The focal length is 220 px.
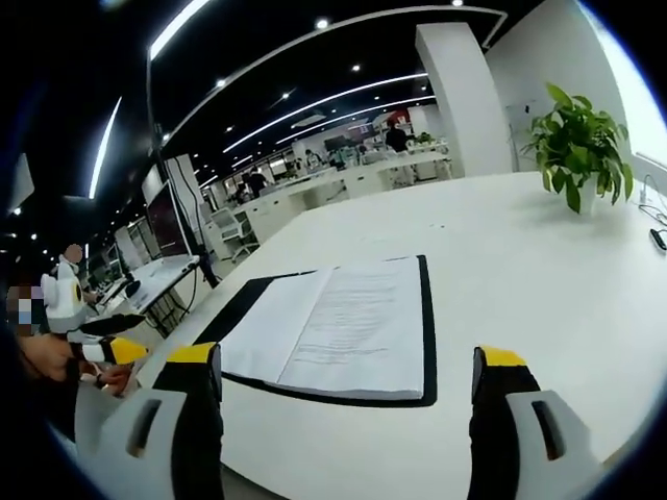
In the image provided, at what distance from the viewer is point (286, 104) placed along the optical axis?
407.6 cm

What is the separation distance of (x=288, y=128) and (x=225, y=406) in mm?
6440

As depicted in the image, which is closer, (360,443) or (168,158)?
(360,443)

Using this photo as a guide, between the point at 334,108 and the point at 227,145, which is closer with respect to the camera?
the point at 227,145

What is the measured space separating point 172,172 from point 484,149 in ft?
17.59

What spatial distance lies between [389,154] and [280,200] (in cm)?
177.0

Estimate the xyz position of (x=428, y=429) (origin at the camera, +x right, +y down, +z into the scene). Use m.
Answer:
(0.085, 0.174, 0.153)

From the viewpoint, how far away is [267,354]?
31.0cm

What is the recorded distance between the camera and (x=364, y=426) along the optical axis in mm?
180

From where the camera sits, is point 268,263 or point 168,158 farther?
point 168,158

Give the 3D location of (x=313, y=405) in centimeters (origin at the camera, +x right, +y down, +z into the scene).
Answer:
(-3.6, 18.3, 21.9)

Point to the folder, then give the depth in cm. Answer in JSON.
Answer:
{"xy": [334, 318], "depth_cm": 34.5}

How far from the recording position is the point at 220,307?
20.26 inches

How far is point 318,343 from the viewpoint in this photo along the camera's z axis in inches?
11.97

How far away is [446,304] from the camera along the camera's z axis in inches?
11.91

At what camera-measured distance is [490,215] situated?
0.52 metres

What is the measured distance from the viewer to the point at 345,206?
1.05 meters

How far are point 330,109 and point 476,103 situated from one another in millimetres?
4670
